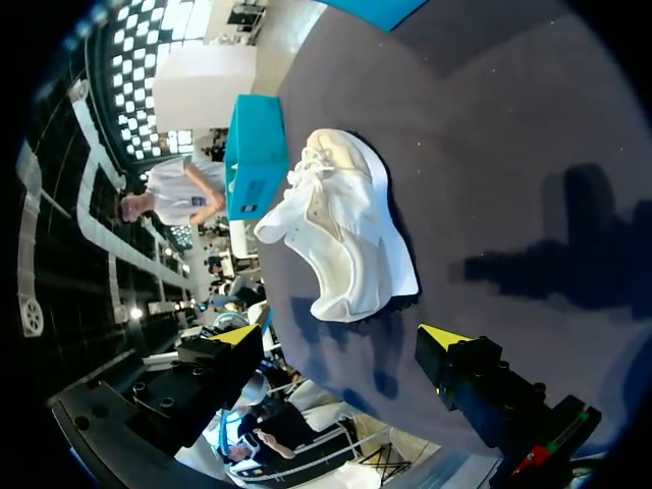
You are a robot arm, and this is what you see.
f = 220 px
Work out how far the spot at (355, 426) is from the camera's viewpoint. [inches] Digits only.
83.4
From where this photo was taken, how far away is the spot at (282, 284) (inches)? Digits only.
28.1
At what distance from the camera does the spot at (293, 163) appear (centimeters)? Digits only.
49.8
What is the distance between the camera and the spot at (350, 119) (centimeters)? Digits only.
30.2
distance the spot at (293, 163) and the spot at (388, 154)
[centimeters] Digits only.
31.6
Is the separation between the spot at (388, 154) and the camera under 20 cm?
Nope.
